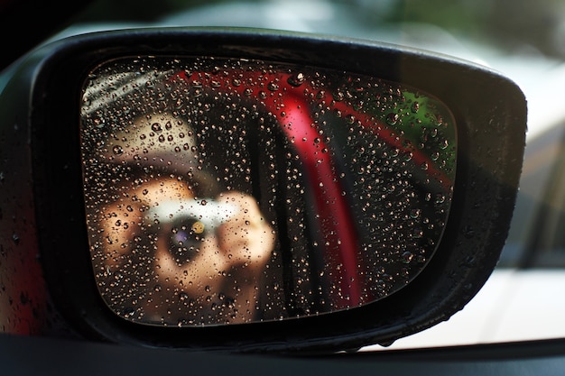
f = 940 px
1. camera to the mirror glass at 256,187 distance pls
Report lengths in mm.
It's about 437 mm away.
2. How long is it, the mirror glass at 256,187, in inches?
Around 6.7 in long.
